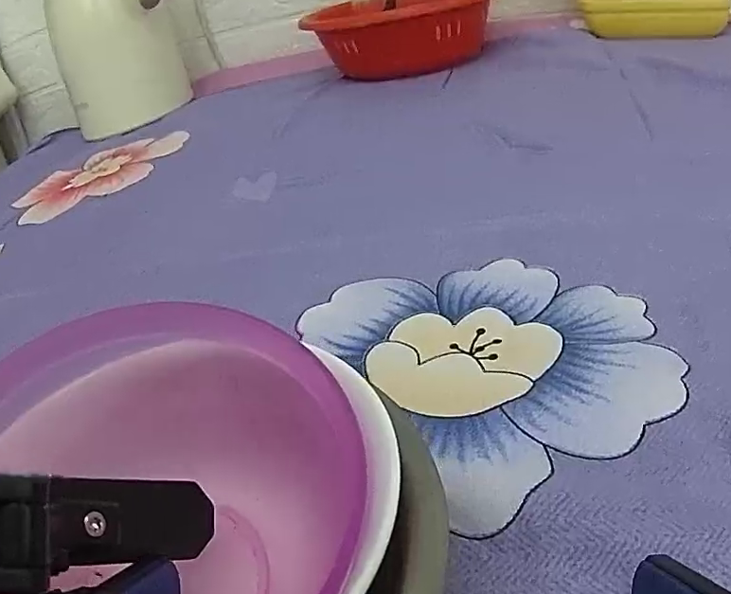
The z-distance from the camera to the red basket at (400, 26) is 22 in.
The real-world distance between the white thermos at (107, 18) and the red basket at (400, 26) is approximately 12 in.
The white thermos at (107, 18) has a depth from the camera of 25 in.
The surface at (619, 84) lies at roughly 18 in from the camera.
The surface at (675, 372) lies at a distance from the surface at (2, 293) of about 15 in.
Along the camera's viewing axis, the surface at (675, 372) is 8 in out.
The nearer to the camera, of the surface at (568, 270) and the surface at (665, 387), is the surface at (665, 387).
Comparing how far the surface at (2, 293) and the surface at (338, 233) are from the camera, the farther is the surface at (2, 293).
